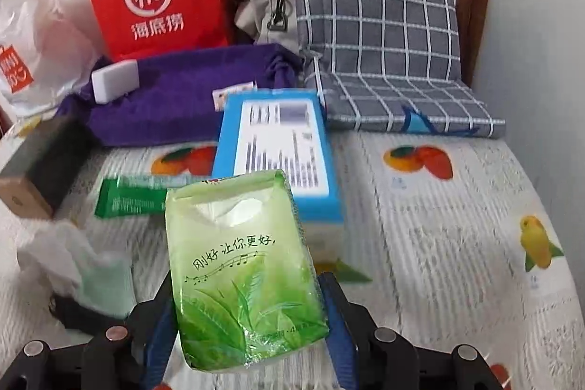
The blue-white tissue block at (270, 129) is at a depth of 22.9 cm.
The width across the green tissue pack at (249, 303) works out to 5.0 cm.
